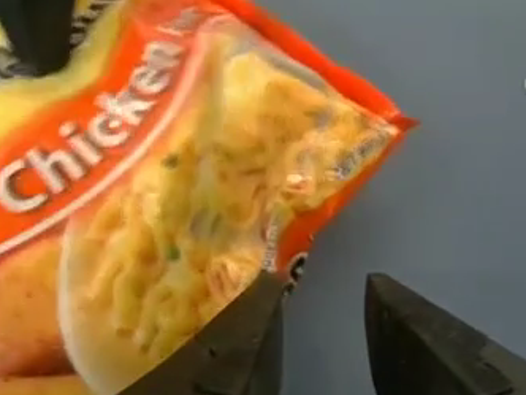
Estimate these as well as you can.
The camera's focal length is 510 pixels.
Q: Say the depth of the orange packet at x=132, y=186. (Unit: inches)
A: 3.8
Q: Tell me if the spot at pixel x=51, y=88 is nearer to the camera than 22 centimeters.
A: Yes
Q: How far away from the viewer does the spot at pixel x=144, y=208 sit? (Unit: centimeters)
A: 9.7
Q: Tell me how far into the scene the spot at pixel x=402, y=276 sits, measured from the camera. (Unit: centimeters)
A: 14.9
